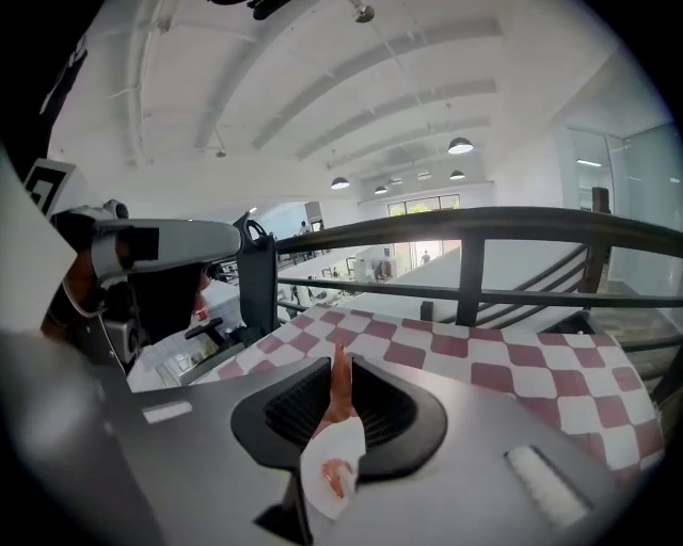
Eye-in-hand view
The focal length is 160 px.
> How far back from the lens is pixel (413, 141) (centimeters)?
337.4 centimeters.
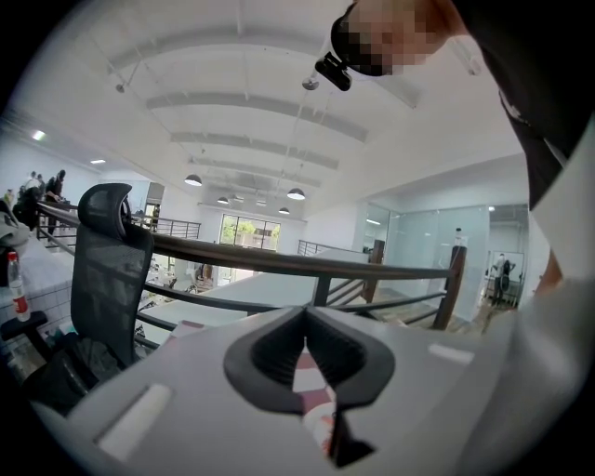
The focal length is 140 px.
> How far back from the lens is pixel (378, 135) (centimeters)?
244.9 centimeters.
